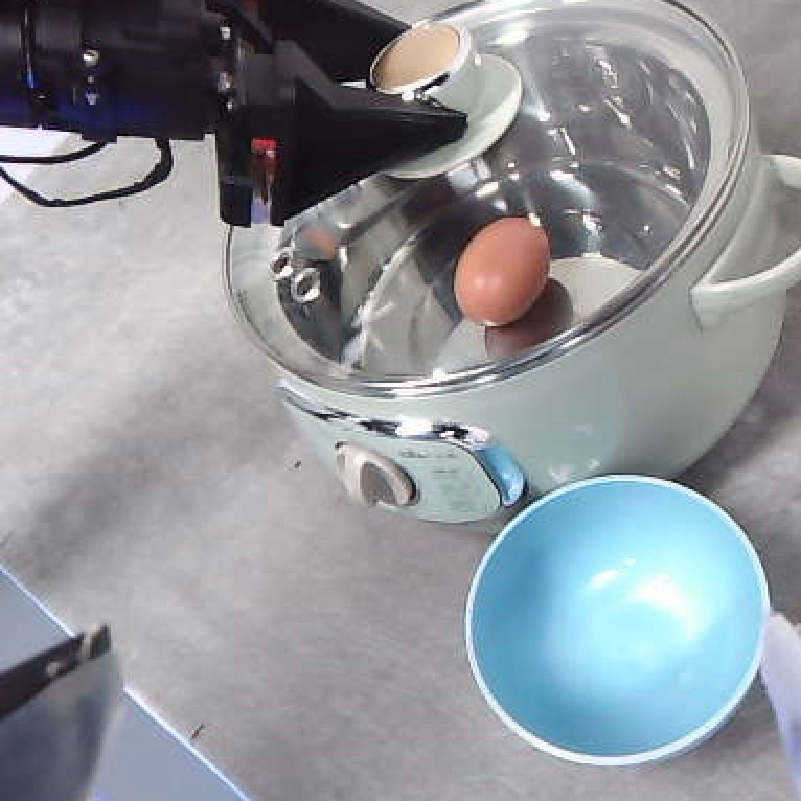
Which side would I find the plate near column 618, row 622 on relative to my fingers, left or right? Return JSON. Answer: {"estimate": "right"}
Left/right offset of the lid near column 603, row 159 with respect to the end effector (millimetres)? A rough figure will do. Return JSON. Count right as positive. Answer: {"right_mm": 75}
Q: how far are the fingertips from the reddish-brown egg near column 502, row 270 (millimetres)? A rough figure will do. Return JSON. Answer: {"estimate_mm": 333}
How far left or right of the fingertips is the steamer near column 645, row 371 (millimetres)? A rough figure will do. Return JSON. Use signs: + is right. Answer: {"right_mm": 75}
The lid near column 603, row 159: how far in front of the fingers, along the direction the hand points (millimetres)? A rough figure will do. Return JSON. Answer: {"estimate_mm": 367}
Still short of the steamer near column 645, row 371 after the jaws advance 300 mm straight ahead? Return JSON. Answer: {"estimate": false}
